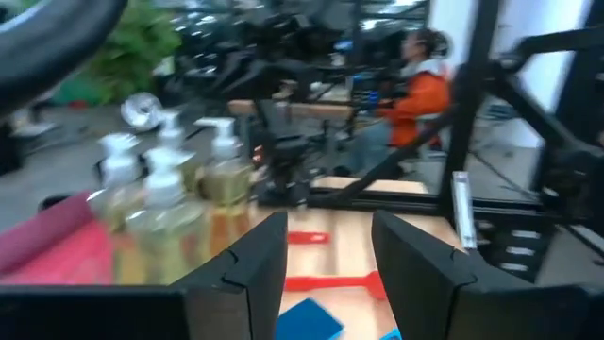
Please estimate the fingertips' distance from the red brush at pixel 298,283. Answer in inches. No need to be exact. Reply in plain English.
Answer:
14 in.
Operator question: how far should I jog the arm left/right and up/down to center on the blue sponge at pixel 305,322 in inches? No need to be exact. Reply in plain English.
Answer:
You'd go 0 in left and 10 in down.
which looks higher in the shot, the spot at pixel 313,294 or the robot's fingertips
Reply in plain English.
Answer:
In the shot, the robot's fingertips appear higher than the spot at pixel 313,294.
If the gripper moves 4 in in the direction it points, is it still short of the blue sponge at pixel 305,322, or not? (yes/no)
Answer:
yes
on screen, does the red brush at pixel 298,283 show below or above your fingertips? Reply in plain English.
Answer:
In the image, the red brush at pixel 298,283 is below the fingertips.
